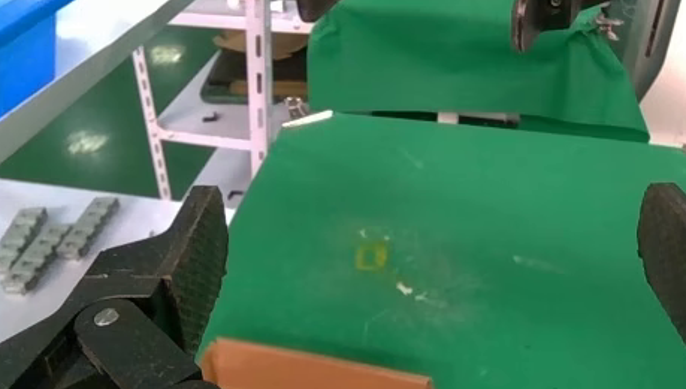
- Estimate the extra distance from the camera to pixel x=449, y=8 compared with pixel x=354, y=282. In inches, please.
- approx. 26.5 inches
- What's the camera's distance to pixel x=129, y=14 in inches?
- approx. 18.9 inches
- In terms of depth, which comes first from the camera: pixel x=157, y=27 or pixel x=259, y=249?
- pixel x=157, y=27
- What's the depth to pixel x=555, y=60 in inches?
- approx. 53.3 inches
- Between pixel x=449, y=8 and pixel x=129, y=14, what's the distance in inches?
- approx. 38.6 inches
- How far away from the viewer does pixel x=432, y=71 sit in inches?
- approx. 55.3 inches
- Please estimate how far pixel x=354, y=282 lies from pixel x=432, y=71. In inches, please.
- approx. 32.9 inches
